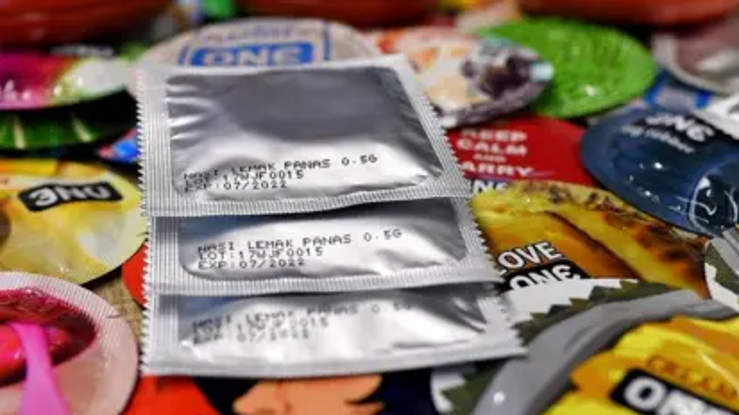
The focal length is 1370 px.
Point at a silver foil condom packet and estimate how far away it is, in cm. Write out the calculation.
Location: (326, 331)
Opposite edges: (147, 338), (509, 324)
Apparent size = √((509 - 147)² + (338 - 324)²) = 362 px
Real size ≈ 6.1 cm
Distance from the camera = focal length × real size / apparent size = 1370 × 6.1 / 362 = 23.1 cm
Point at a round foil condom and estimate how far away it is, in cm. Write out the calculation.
Location: (582, 238)
Opposite edges: (475, 217), (702, 262)
Apparent size = √((702 - 475)² + (262 - 217)²) = 231 px
Real size ≈ 4.4 cm
Distance from the camera = focal length × real size / apparent size = 1370 × 4.4 / 231 = 26.1 cm
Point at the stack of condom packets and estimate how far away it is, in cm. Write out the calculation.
Location: (308, 224)
Opposite edges: (140, 138), (519, 342)
Apparent size = √((519 - 140)² + (342 - 138)²) = 430 px
Real size ≈ 7.7 cm
Distance from the camera = focal length × real size / apparent size = 1370 × 7.7 / 430 = 24.5 cm
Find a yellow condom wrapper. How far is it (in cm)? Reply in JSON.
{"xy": [56, 220], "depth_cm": 26.8}
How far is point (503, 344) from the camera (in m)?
0.23
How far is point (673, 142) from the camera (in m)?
0.28
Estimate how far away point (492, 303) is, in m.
0.24
